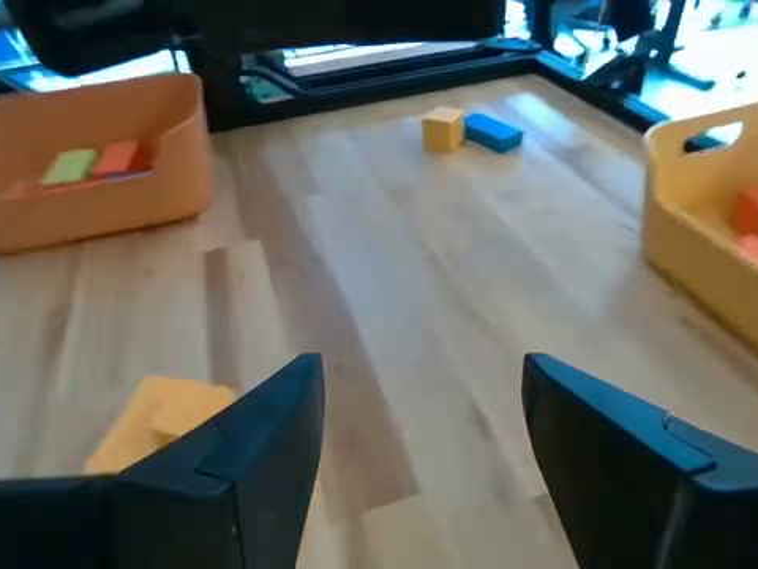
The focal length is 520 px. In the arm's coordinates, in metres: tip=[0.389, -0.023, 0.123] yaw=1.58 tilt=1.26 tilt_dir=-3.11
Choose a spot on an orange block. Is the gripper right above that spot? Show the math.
Orange block: at (163, 418)
Spot straight below the gripper: below the picture
Gap right in the picture ≈ -0.118 m
Gap up in the picture ≈ 0.071 m
Picture right, in the arm's axes = (cos(yaw), sin(yaw)) = (cos(1.58), sin(1.58)) = (-0.009, 1.000)
Picture up, in the arm's axes = (-sin(yaw), cos(yaw)) = (-1.000, -0.009)
Move = gap right × picture right + gap up × picture up = -0.118 × (-0.009, 1.000) + 0.071 × (-1.000, -0.009) = (-0.070, -0.119) m
Goal = tip + move = (0.389, -0.023) + (-0.070, -0.119) = (0.319, -0.142) m
Length of the move = √((-0.070)² + (-0.119)²) = 0.138 m
Lined up (within 0.02 m)? 0.138 ≥ 0.02, so no
